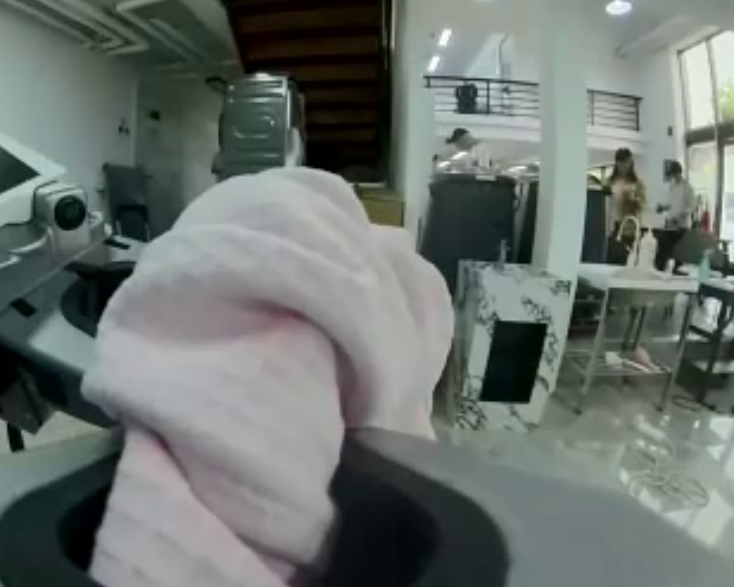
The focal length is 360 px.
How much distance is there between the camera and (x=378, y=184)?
3.01m

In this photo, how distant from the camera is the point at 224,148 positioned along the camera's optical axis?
2.26m

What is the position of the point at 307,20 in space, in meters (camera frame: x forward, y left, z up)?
(2.375, 0.353, 2.171)

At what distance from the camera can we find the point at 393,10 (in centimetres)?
233.9

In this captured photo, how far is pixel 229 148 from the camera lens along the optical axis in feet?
7.43

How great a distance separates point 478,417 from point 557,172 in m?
1.41

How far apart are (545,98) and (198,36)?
3.01m

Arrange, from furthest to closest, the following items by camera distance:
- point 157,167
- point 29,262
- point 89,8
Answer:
point 157,167
point 89,8
point 29,262

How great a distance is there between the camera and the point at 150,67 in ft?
10.18

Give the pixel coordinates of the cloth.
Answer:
[252, 357]

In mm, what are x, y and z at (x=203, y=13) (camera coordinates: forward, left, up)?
(2189, 1211, 2306)

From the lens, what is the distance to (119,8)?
1717 mm

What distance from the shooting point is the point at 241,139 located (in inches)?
88.49

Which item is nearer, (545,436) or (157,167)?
(545,436)

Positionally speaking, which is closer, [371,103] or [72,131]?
[72,131]

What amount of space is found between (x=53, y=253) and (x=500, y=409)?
205.0 centimetres

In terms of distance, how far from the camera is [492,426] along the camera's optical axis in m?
1.91

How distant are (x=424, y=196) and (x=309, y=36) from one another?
5.512 ft
